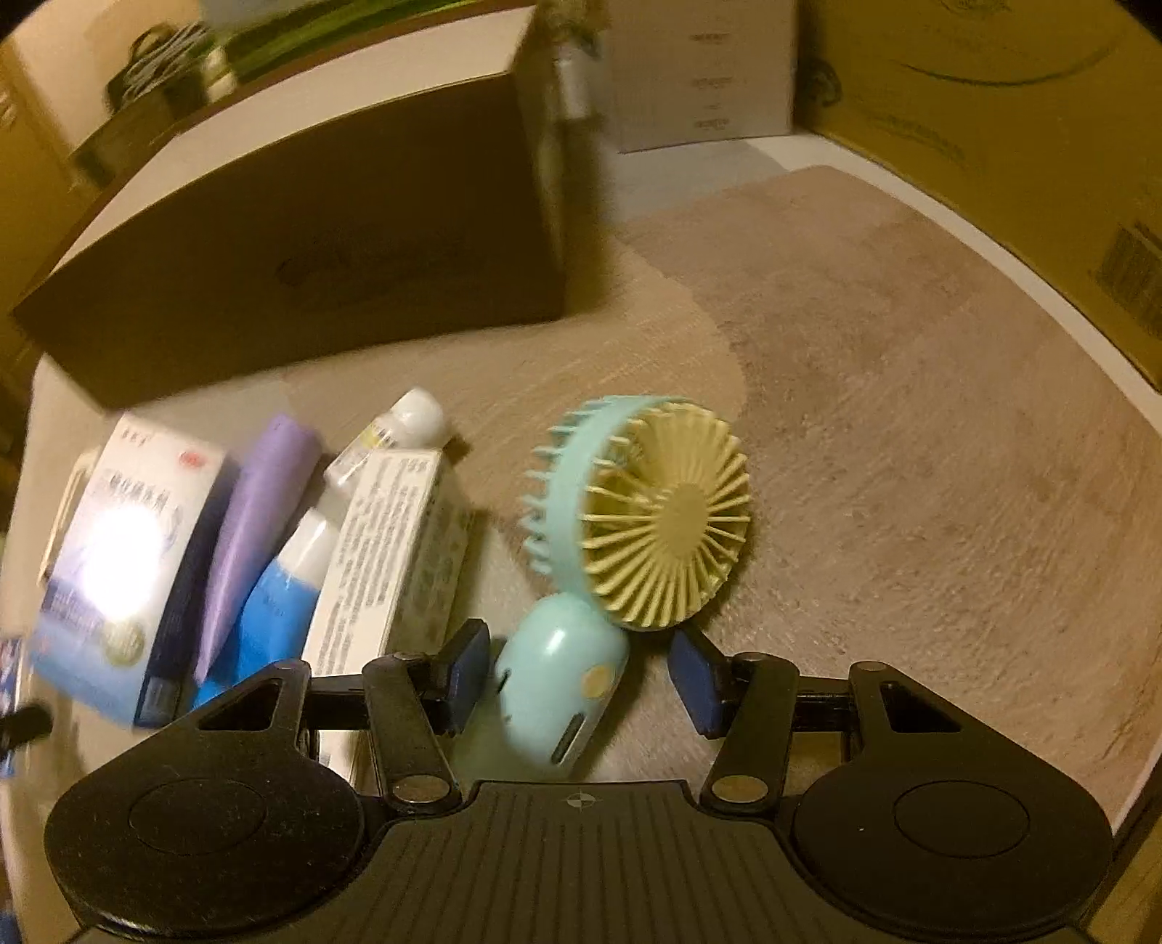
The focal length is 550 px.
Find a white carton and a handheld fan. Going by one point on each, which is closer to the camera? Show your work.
White carton: at (389, 588), depth ≈ 14.5 cm
Handheld fan: at (639, 519), depth ≈ 12.3 cm
Depths: 12.3 < 14.5
Closer: handheld fan
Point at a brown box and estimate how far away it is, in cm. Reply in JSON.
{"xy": [377, 194], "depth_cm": 17.2}
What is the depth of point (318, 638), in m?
0.141
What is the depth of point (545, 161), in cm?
19.5
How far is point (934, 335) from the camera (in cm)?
20.8
